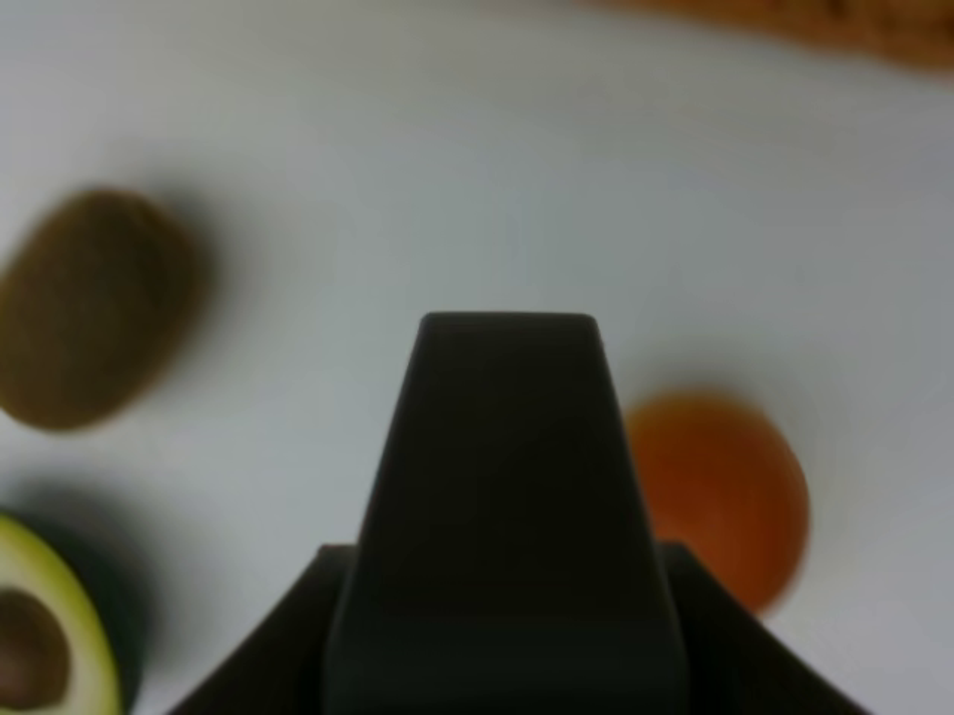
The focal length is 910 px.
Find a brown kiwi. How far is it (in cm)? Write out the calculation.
Pixel: (100, 289)
Opposite edges: (13, 417), (160, 211)
Apparent size = √((160 − 13)² + (417 − 211)²) = 253 px
Actual size ≈ 7.8 cm
Depth = focal length × actual size / apparent size = 910 × 7.8 / 253 = 28.1 cm
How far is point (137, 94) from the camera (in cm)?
29.2
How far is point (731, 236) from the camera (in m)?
0.29
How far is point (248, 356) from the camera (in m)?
0.30
